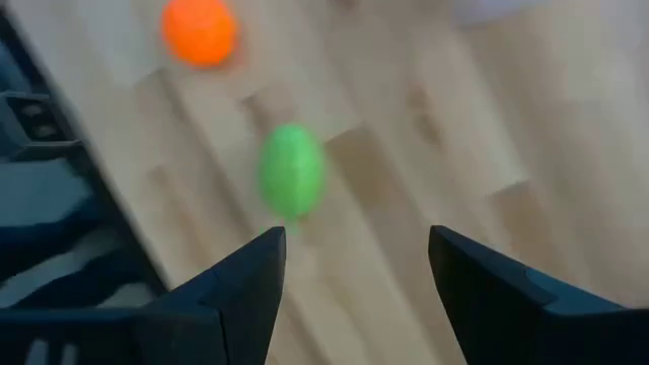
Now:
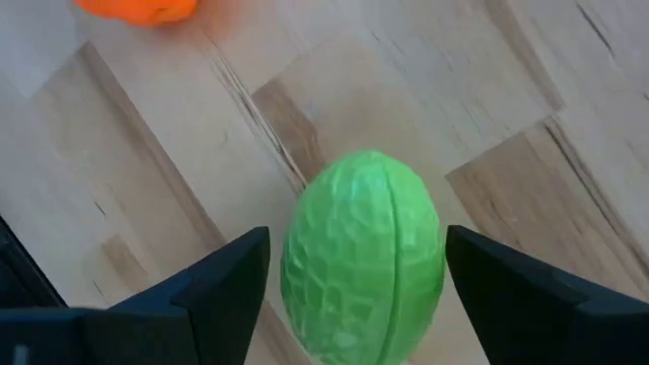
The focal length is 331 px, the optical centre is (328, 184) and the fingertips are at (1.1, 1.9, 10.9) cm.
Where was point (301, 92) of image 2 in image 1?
[268, 100]
